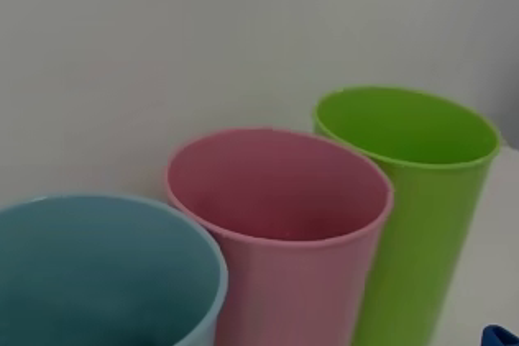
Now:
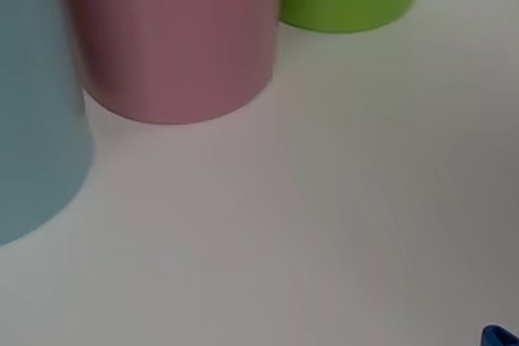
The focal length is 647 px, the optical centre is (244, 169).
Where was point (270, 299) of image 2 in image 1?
out of view
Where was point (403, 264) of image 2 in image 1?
out of view
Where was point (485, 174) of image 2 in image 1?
out of view
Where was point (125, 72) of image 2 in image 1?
out of view
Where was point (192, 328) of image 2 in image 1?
out of view
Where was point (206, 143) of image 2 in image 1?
out of view
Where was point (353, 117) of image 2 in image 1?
out of view
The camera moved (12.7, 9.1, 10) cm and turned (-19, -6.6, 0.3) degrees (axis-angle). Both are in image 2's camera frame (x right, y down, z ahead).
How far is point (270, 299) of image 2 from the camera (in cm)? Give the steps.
Match in image 1: out of view, so can't triangulate
Depth by eye ≈ 36.0 cm
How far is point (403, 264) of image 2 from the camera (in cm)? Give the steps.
Match in image 1: out of view, so can't triangulate
Depth by eye ≈ 37.4 cm
